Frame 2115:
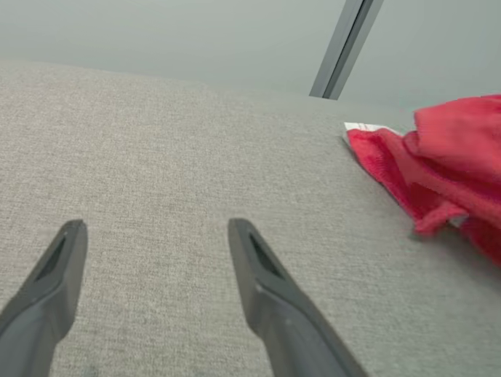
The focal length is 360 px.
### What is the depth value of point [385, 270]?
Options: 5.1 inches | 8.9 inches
8.9 inches

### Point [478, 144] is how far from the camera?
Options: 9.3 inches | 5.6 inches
9.3 inches

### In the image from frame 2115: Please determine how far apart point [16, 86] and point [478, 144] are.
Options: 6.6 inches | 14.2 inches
14.2 inches

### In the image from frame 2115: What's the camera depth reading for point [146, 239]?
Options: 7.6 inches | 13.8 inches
7.6 inches

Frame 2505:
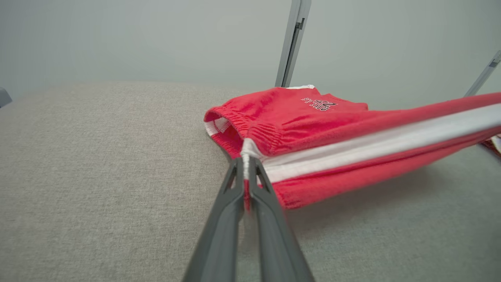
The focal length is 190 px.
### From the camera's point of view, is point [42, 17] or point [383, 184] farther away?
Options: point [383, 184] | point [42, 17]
point [42, 17]

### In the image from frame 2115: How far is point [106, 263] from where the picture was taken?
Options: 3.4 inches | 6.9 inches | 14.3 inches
6.9 inches

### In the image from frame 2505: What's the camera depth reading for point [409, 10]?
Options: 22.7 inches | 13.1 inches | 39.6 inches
22.7 inches

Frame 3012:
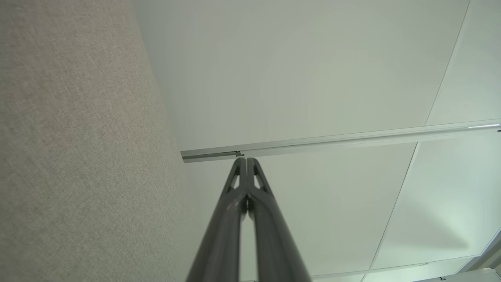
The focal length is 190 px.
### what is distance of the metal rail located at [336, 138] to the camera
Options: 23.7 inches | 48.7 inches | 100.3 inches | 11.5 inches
23.7 inches

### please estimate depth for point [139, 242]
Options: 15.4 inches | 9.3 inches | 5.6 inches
9.3 inches

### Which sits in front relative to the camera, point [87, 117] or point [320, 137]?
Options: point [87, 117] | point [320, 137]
point [87, 117]

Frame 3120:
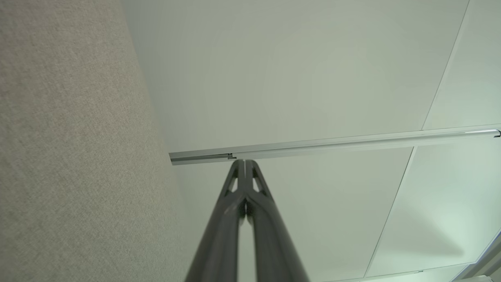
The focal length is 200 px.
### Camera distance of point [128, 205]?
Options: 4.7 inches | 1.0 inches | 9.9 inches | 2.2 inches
9.9 inches

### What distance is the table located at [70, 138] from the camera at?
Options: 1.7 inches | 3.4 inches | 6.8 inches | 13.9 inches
6.8 inches

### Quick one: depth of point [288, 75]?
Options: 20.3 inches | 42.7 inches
20.3 inches

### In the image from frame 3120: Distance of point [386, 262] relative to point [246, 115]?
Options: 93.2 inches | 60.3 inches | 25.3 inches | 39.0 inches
39.0 inches

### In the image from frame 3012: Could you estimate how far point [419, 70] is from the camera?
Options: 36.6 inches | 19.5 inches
19.5 inches

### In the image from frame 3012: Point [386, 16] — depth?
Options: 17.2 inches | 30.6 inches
17.2 inches

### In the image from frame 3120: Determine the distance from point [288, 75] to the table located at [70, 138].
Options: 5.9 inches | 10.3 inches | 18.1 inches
18.1 inches

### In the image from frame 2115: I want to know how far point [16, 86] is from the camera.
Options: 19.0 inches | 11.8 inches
11.8 inches

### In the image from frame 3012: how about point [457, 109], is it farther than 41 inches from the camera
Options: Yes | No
No

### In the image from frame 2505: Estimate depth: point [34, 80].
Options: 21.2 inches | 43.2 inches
21.2 inches

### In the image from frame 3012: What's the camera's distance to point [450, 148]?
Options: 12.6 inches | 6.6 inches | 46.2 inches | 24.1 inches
24.1 inches

